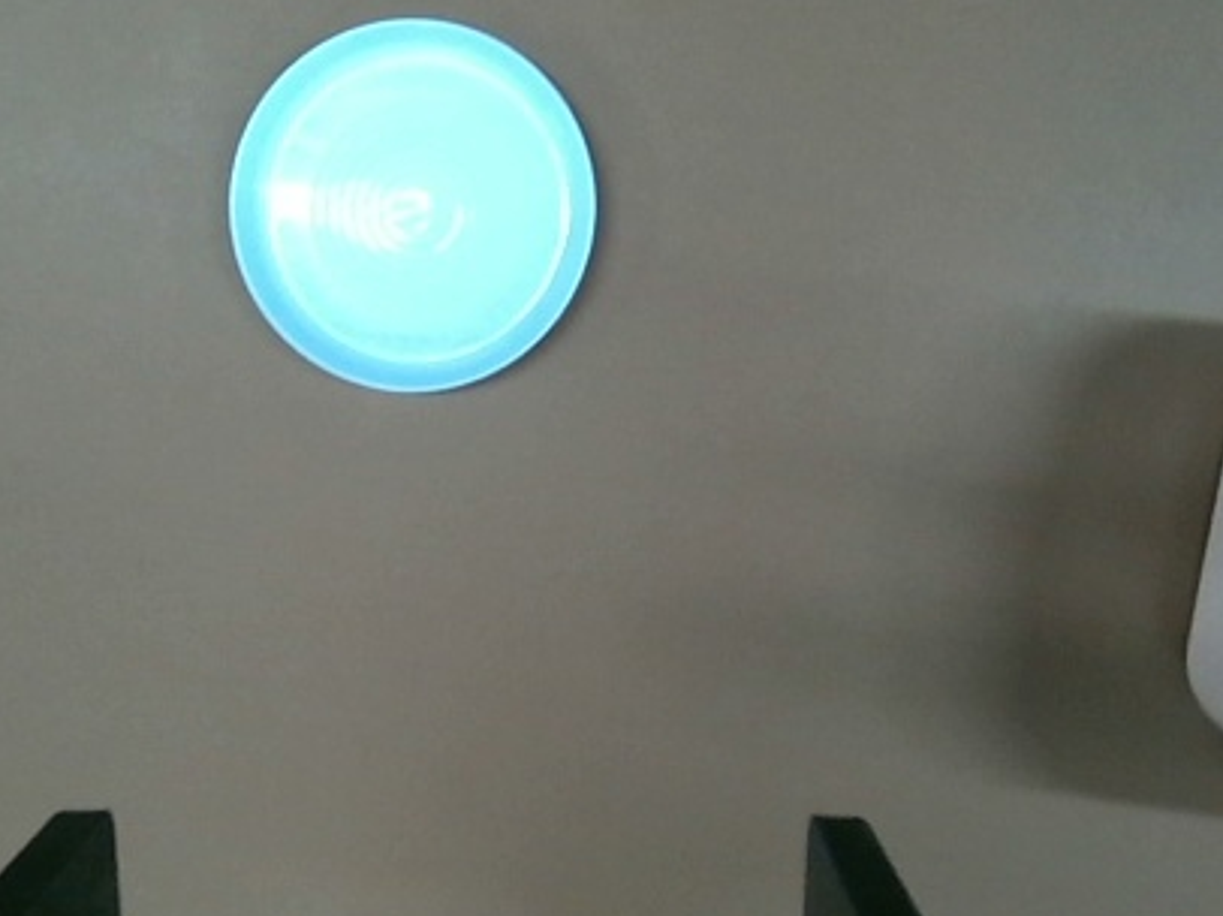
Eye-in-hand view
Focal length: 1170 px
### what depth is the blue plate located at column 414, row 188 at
about 23.6 in

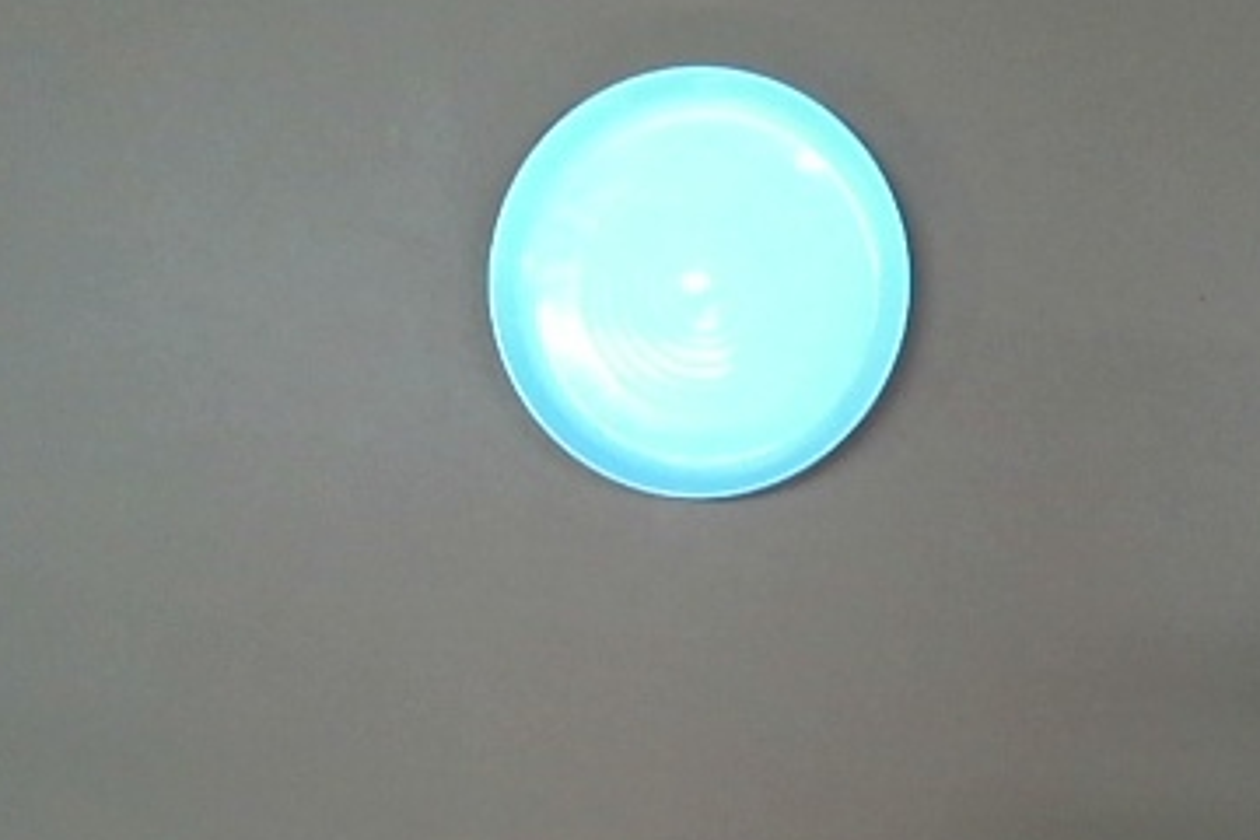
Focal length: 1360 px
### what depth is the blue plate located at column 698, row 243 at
about 23.8 in

